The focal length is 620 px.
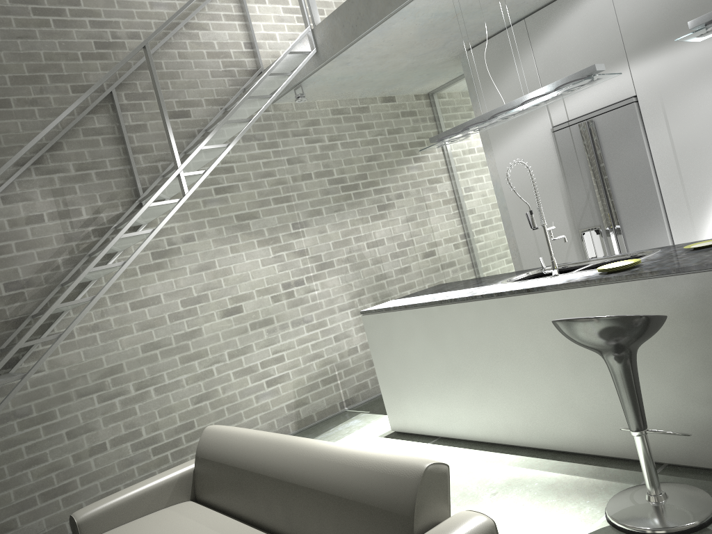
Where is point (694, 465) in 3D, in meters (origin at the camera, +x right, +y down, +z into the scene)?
(1.61, 0.95, 2.94)

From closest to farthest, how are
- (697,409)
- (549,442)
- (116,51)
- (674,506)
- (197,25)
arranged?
(674,506) < (697,409) < (549,442) < (116,51) < (197,25)

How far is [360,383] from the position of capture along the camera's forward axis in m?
6.00

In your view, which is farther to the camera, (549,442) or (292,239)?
(292,239)

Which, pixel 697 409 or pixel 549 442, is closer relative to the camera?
pixel 697 409

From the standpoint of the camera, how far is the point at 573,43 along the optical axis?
16.2 feet

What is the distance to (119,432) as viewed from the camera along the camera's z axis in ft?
15.3

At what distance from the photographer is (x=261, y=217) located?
18.4ft

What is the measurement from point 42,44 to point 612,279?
439 cm

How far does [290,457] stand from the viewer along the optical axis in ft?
8.32

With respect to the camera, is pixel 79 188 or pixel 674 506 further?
pixel 79 188

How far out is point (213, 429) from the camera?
3.27 m

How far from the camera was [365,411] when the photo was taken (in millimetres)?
5644

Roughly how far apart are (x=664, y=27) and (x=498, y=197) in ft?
6.50

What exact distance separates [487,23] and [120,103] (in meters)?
3.10

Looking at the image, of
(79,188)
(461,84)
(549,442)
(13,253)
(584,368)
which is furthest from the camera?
(461,84)

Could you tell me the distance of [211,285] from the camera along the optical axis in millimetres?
5243

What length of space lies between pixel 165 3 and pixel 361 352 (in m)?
3.63

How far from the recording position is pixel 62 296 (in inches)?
146

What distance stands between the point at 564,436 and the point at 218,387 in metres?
2.86

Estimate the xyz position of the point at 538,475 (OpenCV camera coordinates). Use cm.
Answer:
(99, 113, 334)

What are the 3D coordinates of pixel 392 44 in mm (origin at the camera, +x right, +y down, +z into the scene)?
(299, -1827, 5055)

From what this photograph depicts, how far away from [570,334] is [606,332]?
0.53ft
